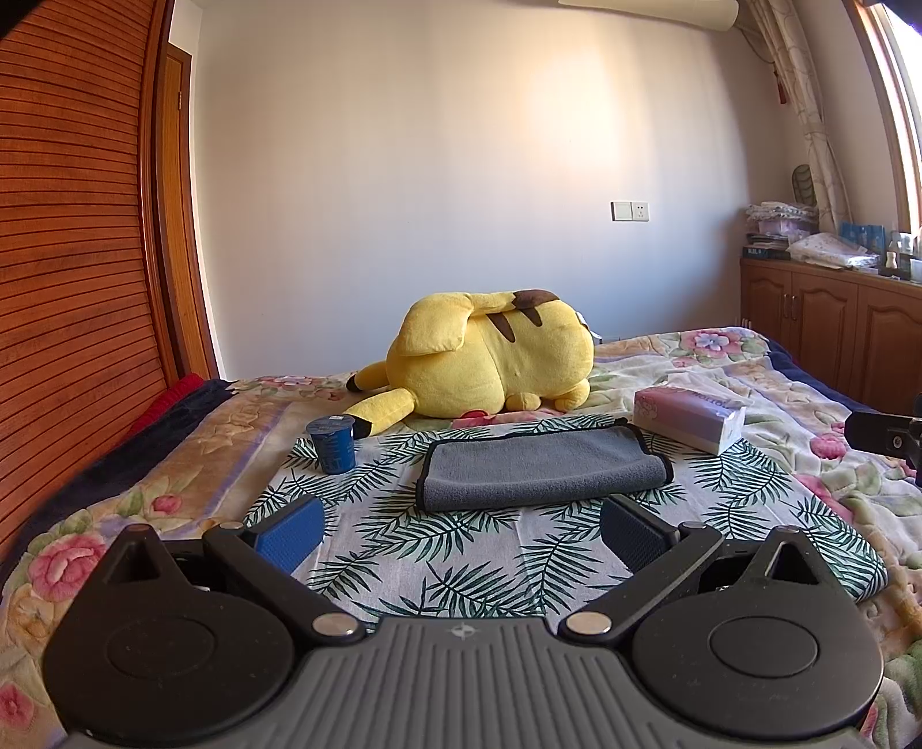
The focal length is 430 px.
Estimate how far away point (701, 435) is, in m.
0.509
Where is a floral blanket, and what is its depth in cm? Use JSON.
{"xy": [811, 482], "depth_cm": 41.9}
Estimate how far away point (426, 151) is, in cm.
149.9
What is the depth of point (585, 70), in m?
1.367
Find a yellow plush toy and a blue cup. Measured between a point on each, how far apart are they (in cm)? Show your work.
Yellow plush toy: pixel (462, 352), depth ≈ 72.1 cm
Blue cup: pixel (331, 432), depth ≈ 53.1 cm
Gap in the image plane ≈ 20.6 cm
Depth gap = 72.1 - 53.1 = 19.0 cm
Straight-line distance = √(gap in the image plane² + depth gap²) = √(20.6² + 19.0²) = 28.0 cm
